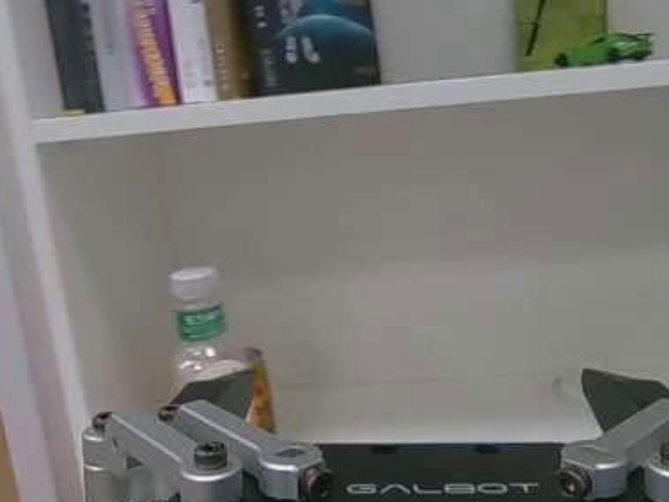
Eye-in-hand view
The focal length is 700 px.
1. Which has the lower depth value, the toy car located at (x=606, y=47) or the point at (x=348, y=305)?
toy car located at (x=606, y=47)
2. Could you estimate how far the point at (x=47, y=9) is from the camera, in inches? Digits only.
23.2
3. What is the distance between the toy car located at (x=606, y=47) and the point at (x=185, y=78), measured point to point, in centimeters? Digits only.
34.8
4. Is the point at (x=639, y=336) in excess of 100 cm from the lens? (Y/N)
N
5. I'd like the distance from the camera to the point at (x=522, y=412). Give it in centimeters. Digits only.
72.2
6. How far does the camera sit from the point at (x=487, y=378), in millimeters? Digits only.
804
